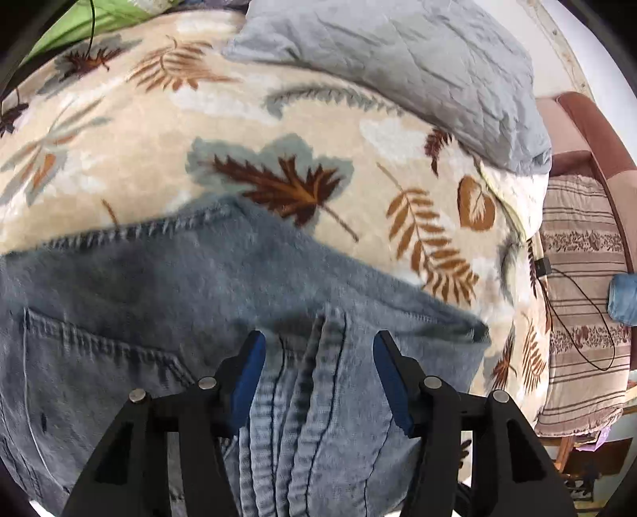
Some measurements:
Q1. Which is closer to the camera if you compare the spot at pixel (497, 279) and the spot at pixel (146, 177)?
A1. spot at pixel (146, 177)

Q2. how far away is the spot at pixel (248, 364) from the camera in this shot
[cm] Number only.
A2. 9.0

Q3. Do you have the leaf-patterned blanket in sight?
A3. Yes

